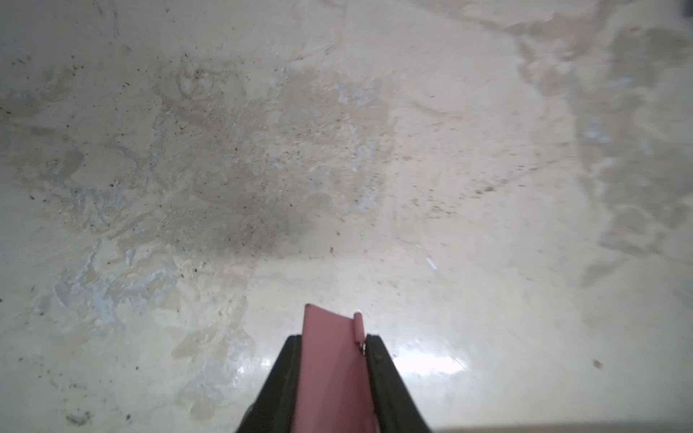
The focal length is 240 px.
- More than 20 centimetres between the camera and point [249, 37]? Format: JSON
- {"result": false}
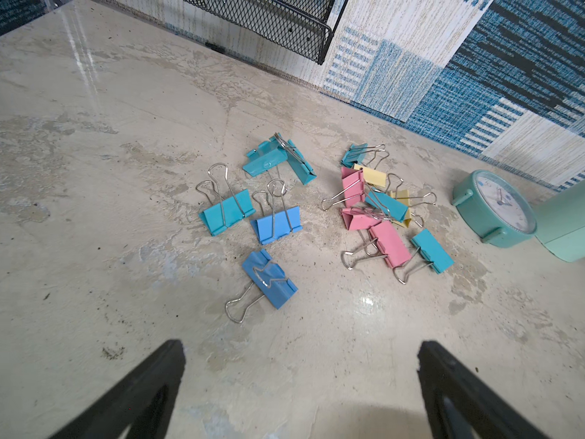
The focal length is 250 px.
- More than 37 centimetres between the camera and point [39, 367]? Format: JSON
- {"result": false}
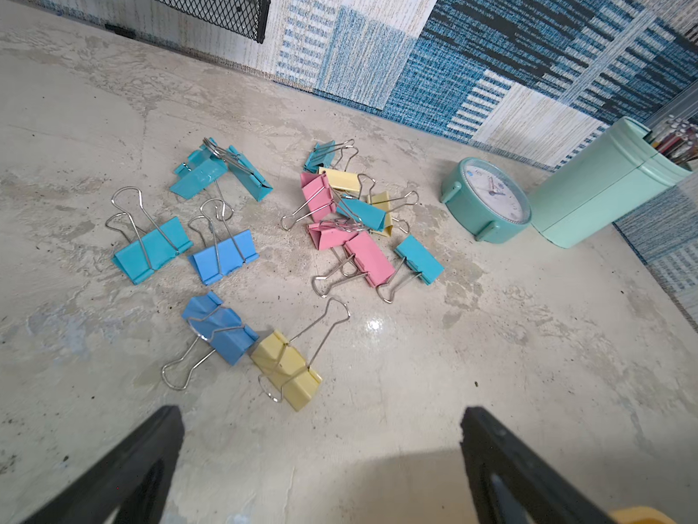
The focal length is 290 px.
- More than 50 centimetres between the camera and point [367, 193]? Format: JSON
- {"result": false}
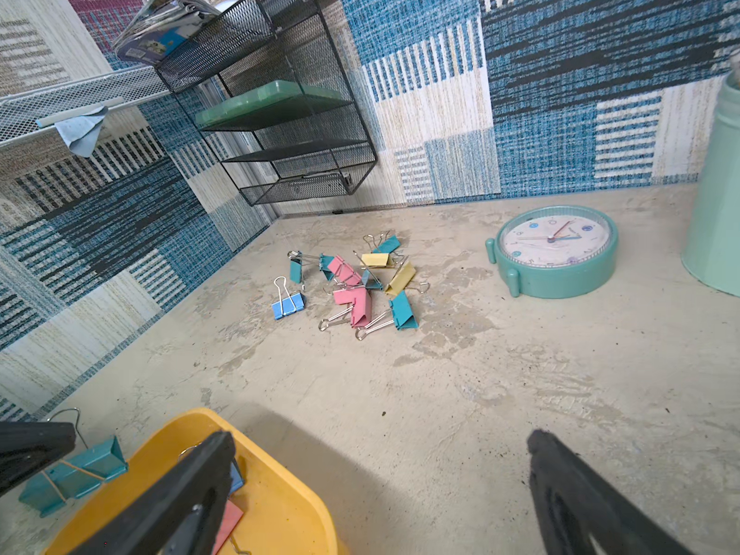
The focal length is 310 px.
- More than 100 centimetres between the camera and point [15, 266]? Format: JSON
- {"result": false}
